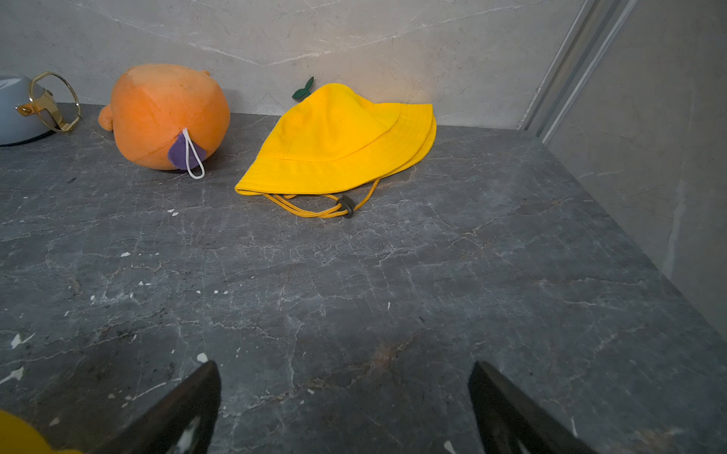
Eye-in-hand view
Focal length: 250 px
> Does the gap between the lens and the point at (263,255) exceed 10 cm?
Yes
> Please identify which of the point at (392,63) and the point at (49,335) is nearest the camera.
The point at (49,335)
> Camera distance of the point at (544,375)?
17.5 cm
